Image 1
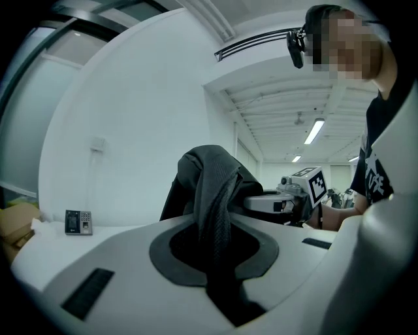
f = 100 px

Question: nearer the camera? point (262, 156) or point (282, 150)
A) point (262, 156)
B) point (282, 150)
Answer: B

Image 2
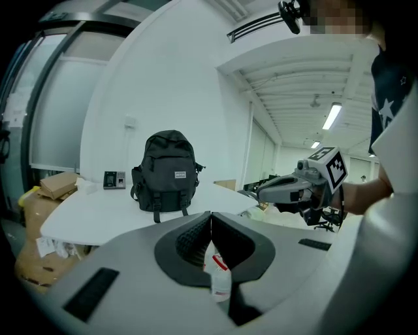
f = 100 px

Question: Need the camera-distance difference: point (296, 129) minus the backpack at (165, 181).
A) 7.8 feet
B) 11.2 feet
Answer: A

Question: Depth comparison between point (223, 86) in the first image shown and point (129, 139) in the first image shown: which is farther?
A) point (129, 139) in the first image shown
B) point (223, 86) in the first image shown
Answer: B

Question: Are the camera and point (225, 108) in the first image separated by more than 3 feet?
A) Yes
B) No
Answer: A

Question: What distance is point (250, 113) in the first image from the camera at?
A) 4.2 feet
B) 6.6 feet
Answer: B

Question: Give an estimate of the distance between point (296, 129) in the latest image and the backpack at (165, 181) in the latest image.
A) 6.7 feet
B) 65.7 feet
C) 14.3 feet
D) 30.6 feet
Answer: C

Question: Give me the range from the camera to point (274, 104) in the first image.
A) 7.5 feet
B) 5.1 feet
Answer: B

